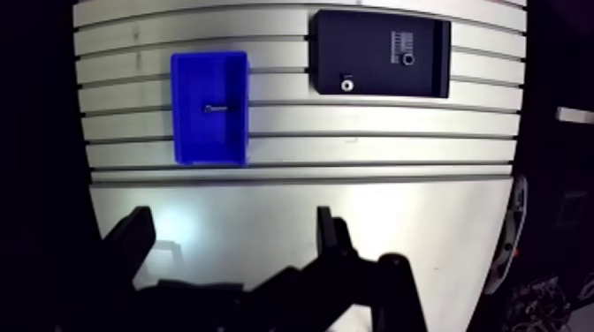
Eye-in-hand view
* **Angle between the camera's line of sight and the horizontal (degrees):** 73°
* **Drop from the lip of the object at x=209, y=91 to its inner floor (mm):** 71 mm
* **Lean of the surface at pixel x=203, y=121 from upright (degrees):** 87°
